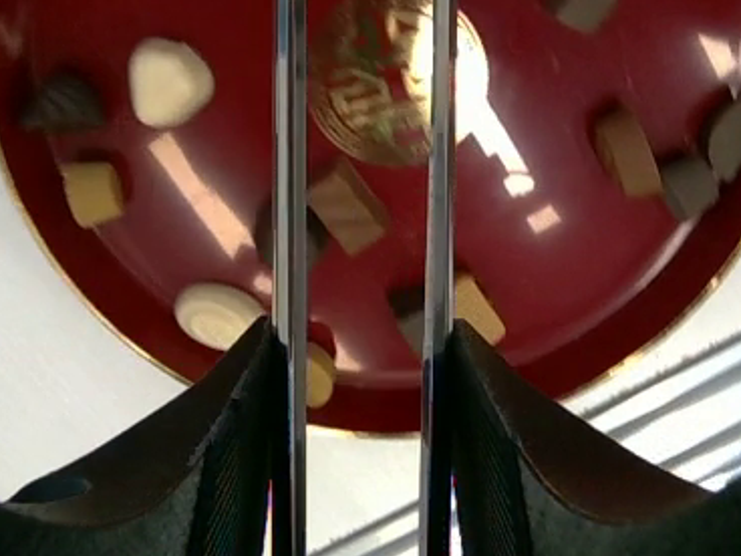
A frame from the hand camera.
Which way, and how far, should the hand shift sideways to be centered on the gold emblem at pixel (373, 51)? Right by 0.1 inches
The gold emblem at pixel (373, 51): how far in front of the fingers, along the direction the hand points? 6.6 inches
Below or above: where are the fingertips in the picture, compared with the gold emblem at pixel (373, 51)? Below
